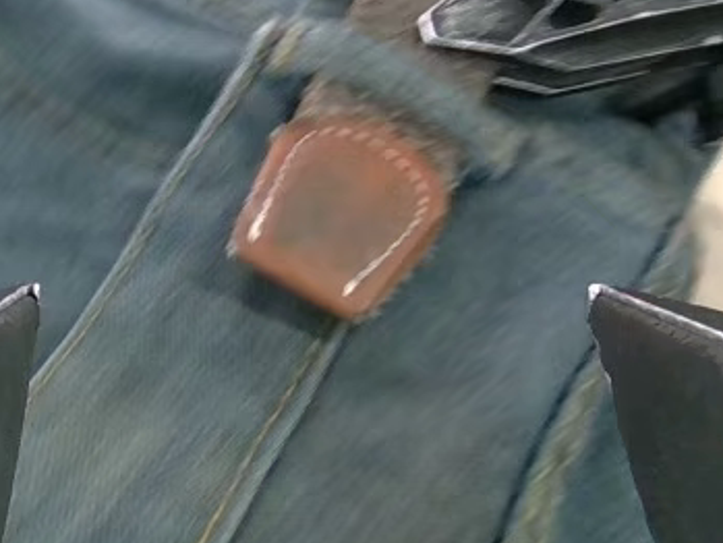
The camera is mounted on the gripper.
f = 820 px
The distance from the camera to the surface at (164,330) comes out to 0.143 meters.
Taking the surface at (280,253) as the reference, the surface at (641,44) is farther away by 0.025 meters.
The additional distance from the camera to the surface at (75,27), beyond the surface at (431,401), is 0.059 meters.
